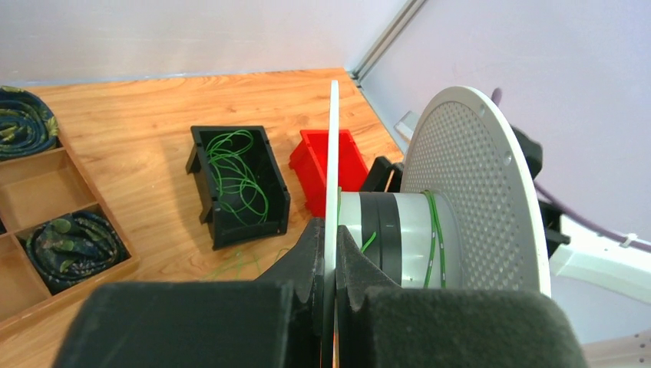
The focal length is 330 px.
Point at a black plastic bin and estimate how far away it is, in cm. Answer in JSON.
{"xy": [231, 233], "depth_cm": 47.7}
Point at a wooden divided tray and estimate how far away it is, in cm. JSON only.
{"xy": [48, 189], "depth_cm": 42.1}
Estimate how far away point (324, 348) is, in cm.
9.0
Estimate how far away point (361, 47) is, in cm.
89.4
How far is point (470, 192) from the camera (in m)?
0.140
